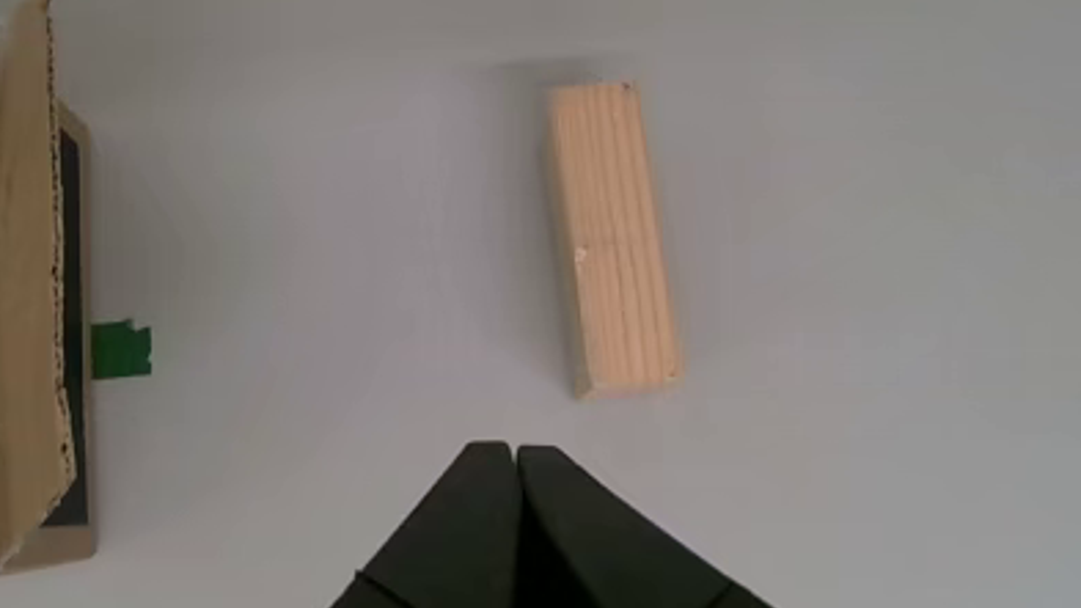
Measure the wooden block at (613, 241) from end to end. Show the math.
Physical size ≈ 12.5 cm
Opposite edges: (596, 86), (630, 390)
Size in pixels = √((630 − 596)² + (390 − 86)²) = 306 px
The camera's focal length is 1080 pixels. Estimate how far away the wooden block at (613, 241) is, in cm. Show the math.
Depth = focal length × physical size ÷ size in pixels = 1080 × 12.5 ÷ 306 = 44.1 cm
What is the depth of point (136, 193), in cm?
50.2
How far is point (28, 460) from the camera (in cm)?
34.0
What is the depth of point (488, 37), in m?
0.51
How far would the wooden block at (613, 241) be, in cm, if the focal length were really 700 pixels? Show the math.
Depth = focal length × physical size ÷ size in pixels = 700 × 12.5 ÷ 306 = 28.6 cm
